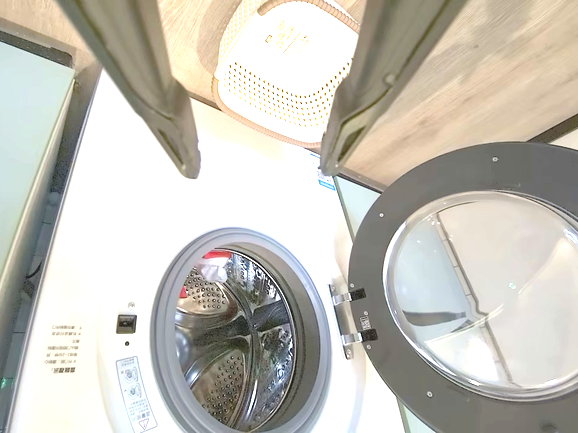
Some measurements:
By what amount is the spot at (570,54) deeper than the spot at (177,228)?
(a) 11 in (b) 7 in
a
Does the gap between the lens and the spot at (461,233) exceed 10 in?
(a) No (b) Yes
b
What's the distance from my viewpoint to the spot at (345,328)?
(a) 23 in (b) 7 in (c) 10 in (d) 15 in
a
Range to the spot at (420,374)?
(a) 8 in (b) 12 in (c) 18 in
c
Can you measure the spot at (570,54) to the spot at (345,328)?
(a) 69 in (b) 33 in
b
